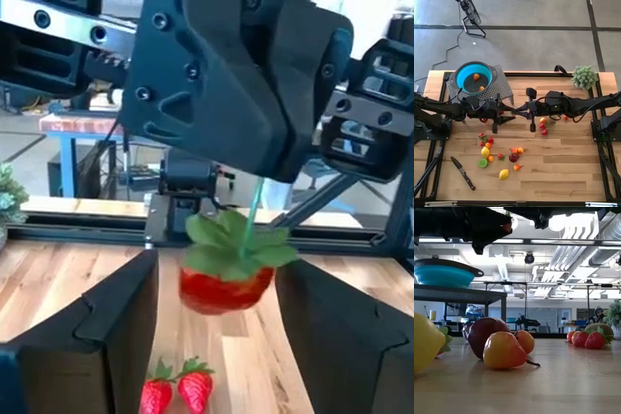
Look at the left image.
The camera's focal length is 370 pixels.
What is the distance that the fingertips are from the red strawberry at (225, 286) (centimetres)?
0.4cm.
